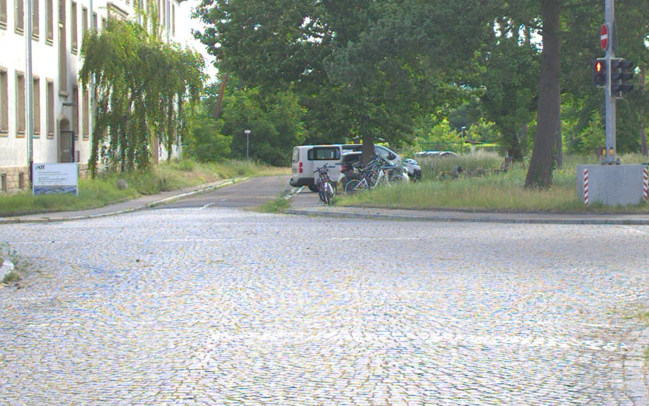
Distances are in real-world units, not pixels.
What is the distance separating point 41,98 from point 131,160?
12333 millimetres

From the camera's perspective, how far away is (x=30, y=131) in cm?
5696

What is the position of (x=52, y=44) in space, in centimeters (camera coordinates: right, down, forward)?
(-977, -563, 6151)

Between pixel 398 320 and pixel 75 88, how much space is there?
52.3 m

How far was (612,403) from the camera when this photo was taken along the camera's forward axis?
10.8 metres

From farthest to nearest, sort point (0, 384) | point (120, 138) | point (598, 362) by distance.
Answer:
point (120, 138), point (598, 362), point (0, 384)

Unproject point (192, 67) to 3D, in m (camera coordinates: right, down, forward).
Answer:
(-5.31, -5.38, 68.71)

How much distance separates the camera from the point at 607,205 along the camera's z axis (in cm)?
3841

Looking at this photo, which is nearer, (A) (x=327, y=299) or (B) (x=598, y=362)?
(B) (x=598, y=362)

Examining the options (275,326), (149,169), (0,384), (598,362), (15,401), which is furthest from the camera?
(149,169)

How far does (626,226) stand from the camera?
32.0 meters

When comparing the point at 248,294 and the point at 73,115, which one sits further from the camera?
the point at 73,115

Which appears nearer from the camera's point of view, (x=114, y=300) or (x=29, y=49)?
(x=114, y=300)

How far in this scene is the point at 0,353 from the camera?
13.4 metres

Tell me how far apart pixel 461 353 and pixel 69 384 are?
315 centimetres

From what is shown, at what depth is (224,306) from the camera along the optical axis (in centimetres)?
1686

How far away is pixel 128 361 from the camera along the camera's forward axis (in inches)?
497

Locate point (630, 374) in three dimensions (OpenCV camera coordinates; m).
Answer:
(2.18, 1.21, 12.23)

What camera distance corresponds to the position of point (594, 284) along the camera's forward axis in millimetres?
19308

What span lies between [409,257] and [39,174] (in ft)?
120

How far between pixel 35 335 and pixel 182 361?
2.62 m

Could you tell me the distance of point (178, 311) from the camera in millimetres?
16353

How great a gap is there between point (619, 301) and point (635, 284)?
180 cm
